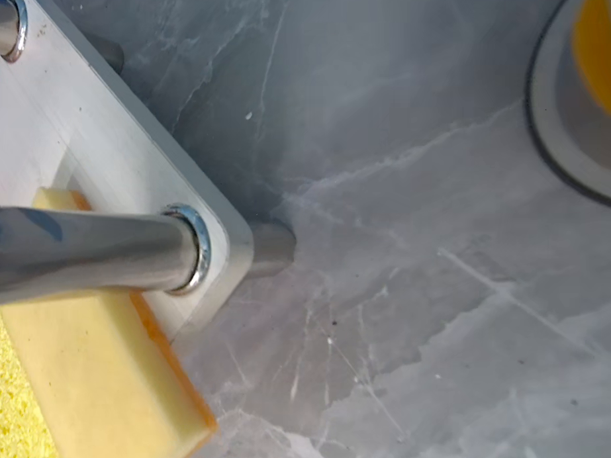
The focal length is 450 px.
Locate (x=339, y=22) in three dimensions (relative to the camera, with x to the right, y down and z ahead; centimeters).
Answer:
(1.0, -7.7, 20.1)

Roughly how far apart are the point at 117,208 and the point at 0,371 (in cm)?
11.3

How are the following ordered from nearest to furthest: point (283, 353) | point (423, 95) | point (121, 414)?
point (121, 414) < point (423, 95) < point (283, 353)

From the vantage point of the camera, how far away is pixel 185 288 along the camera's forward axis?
0.150 meters

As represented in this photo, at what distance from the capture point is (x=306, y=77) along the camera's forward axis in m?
0.207

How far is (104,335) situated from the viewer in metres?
0.143

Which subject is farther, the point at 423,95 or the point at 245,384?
the point at 245,384

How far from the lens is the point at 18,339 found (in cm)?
17.2

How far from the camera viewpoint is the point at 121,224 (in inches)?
4.83

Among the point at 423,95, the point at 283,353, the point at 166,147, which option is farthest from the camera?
the point at 283,353

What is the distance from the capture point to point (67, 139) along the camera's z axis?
0.188 meters

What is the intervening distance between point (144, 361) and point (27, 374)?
0.079 metres

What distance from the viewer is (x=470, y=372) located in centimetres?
17.7

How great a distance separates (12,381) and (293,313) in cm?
14.2

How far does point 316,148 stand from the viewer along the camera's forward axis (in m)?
0.205

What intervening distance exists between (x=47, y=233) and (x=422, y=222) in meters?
0.134

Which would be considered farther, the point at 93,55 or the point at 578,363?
the point at 93,55

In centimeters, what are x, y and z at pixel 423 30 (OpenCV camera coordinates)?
(3.8, -6.5, 18.7)

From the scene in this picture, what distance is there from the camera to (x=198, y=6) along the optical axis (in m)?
0.235

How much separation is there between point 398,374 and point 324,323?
0.034 m

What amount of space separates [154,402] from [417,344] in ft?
0.331

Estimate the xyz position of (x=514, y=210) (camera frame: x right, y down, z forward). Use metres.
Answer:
(0.063, -0.004, 0.173)
